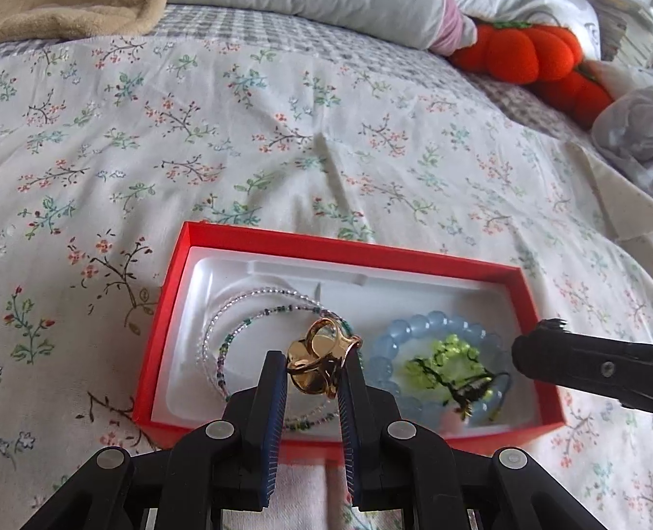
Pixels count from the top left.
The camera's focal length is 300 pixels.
What distance separates pixel [402, 280] from the camera? A rough figure will do. around 175 millimeters
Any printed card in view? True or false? false
Find a red box. Give the pixel, then the depth in mm. (Use "unknown" if it's out of view.) [158, 339], 122 millimeters
